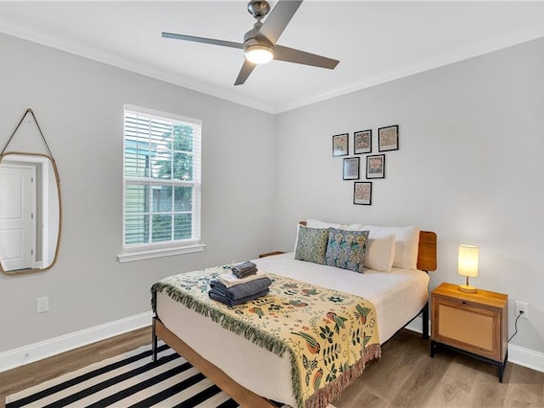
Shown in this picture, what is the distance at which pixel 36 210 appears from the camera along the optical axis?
251 centimetres

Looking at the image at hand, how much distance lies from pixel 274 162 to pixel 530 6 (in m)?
3.12

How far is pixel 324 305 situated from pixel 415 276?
1.22 metres

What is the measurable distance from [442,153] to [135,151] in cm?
309

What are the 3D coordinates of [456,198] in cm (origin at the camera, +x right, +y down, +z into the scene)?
(174, -5, 276)

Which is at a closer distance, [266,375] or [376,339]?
[266,375]

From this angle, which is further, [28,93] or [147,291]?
[147,291]

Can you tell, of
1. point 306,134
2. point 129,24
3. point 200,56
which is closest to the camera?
point 129,24

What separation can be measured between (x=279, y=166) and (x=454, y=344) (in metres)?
3.02

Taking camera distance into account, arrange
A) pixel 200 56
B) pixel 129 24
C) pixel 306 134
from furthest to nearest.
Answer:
pixel 306 134, pixel 200 56, pixel 129 24

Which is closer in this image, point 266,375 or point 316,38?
point 266,375

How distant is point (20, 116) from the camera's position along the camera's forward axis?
2.41 metres

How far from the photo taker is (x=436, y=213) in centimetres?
290

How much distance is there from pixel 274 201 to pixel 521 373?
3237 millimetres

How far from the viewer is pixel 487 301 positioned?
89.3 inches

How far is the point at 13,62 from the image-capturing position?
7.80ft

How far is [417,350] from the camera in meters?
2.63

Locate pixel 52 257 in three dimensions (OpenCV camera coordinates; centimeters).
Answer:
(-191, 46, 257)

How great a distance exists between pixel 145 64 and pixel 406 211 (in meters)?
3.11

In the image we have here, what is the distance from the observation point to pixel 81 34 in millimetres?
2513

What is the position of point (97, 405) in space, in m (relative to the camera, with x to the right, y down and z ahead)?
(-1.13, 1.30, 1.91)

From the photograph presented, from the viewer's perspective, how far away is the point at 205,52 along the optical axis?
2772mm

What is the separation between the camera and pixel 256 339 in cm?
155
